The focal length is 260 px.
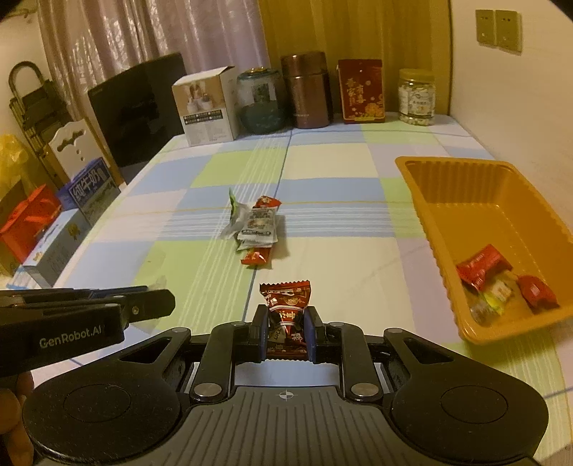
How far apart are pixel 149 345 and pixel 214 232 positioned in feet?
1.04

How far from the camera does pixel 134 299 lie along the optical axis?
0.14m

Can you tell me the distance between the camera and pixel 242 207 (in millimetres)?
405

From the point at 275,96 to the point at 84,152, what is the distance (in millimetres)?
1241

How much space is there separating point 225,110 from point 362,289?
1.736 ft

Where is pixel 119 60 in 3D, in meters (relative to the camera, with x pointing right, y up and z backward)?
(-1.080, 1.227, -1.170)

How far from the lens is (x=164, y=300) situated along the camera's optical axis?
164 millimetres

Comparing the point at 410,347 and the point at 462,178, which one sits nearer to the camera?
the point at 410,347

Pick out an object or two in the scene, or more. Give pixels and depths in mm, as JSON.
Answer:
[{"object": "orange plastic tray", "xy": [476, 200], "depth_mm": 330}, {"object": "dark red foil-wrapped sweet", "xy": [286, 315], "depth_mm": 136}]

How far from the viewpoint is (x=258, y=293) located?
294 millimetres

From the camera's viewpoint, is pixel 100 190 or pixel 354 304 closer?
pixel 354 304

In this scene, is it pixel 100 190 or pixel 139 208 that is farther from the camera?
pixel 100 190

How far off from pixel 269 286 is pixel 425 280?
19.9 cm

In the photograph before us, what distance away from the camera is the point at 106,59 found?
114.5 centimetres

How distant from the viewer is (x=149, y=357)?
7.3cm

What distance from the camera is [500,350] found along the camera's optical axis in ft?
0.60

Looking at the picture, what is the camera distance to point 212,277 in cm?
32.0

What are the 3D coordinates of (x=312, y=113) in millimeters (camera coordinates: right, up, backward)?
(66, 327, -588)
